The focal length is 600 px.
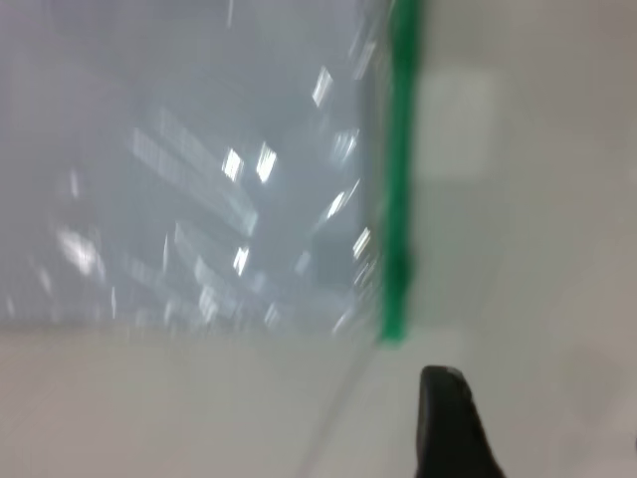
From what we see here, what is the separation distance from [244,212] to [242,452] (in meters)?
0.111

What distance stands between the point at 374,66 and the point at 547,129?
0.066m

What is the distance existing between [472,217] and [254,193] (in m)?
0.084

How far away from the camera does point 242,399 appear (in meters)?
0.264

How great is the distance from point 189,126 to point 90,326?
0.097m

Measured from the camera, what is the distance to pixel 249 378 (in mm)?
261

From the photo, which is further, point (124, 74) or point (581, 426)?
point (581, 426)

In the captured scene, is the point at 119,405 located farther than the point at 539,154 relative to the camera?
Yes

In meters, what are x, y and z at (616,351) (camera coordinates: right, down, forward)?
(0.122, 0.043, 0.245)

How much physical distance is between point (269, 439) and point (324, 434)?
0.082ft

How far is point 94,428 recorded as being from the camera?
273mm

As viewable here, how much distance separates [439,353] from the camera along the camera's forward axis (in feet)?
0.822

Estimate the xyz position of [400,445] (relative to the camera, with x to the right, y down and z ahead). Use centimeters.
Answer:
(3.8, 8.8, 26.5)

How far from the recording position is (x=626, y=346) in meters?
0.244

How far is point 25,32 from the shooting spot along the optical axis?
0.720 ft

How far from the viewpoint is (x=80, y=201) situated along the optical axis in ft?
0.788

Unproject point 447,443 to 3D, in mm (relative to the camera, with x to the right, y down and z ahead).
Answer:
(21, 31, 94)

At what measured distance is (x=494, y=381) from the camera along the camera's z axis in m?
0.253

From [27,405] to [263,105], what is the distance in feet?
0.563

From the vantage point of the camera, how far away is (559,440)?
0.259 metres

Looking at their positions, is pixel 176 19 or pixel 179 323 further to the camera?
pixel 179 323
